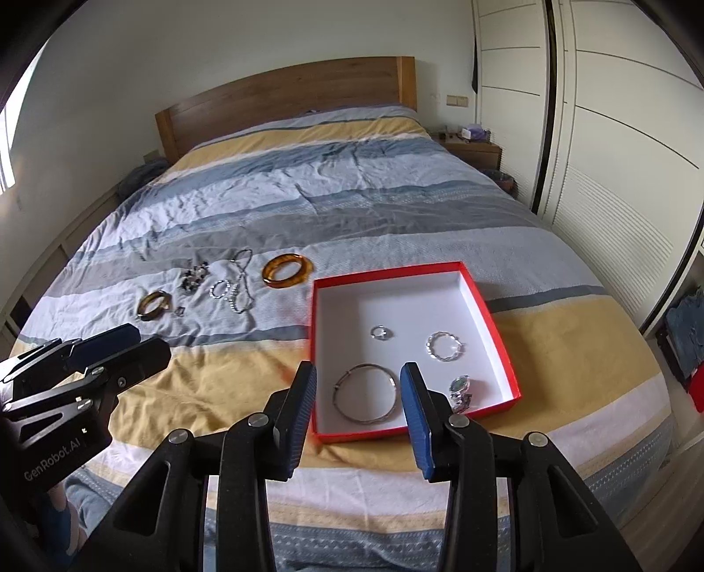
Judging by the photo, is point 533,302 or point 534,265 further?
point 534,265

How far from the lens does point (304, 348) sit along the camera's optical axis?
0.322m

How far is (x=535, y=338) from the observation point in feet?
0.959

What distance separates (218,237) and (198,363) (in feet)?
1.135

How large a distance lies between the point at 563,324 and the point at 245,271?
0.516 m

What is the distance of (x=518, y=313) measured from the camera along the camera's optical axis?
0.325m

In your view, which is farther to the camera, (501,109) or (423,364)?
(501,109)

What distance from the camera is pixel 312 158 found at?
0.947m

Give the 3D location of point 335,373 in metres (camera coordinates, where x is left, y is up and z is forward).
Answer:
(0.025, -0.083, 0.298)

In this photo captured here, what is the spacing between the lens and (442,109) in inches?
60.40

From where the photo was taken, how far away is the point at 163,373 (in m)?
0.303

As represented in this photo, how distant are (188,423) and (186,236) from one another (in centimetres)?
51.5

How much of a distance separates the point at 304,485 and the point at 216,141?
1.718 metres

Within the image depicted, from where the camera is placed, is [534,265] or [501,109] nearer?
[534,265]

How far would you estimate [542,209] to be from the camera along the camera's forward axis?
1183 millimetres

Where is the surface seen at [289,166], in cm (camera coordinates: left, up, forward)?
(25.3, 49.0, 89.3)

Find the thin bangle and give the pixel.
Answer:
(365,398)

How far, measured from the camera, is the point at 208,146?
1224mm
